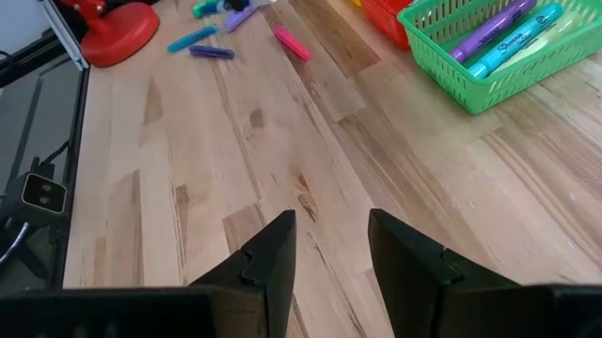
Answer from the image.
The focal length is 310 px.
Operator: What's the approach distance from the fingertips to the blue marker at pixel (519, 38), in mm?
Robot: 196
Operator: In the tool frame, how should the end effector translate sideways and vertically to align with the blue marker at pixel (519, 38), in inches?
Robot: 7.0 to the right / 2.8 up
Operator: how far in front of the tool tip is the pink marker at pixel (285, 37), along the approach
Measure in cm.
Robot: 33.7
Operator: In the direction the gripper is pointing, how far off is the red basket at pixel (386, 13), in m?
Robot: 0.237
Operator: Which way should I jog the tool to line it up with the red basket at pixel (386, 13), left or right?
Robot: right
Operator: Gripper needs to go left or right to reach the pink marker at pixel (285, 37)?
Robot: left
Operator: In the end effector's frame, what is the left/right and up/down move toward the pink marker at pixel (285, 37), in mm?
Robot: 38 to the left / 78 up
